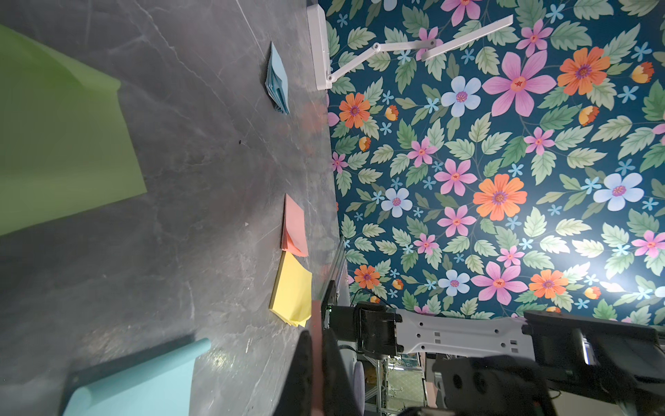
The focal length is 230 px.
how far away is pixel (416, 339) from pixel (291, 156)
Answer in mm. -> 353 mm.
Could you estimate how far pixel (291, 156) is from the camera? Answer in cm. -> 36.1 cm.
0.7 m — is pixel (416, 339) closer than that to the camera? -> Yes.
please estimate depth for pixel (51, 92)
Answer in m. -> 0.099 m.
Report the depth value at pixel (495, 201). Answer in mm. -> 658 mm.
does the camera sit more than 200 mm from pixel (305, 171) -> Yes.
